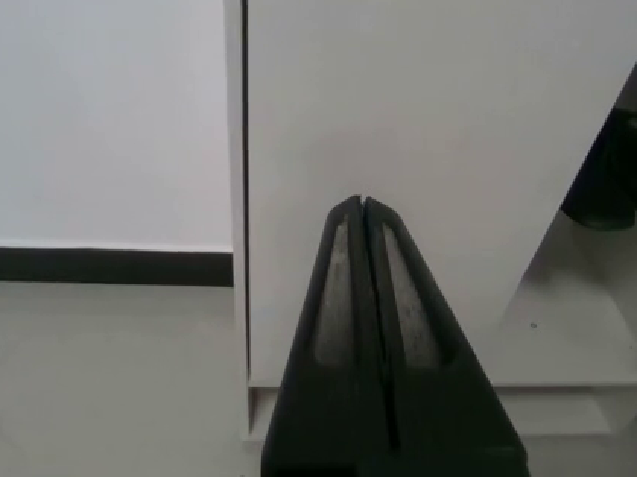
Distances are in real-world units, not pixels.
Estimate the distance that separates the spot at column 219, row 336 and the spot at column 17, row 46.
About 39.0 cm
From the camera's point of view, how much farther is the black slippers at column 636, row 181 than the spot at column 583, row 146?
About 13.0 cm
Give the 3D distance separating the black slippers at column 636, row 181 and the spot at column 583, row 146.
About 17.5 cm
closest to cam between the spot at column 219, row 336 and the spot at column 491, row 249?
The spot at column 491, row 249
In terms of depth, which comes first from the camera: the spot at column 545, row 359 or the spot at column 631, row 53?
The spot at column 631, row 53
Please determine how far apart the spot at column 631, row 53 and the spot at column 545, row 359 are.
About 35.8 cm
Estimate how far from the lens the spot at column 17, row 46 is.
About 48.4 cm
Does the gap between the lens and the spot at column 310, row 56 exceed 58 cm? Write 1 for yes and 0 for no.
0
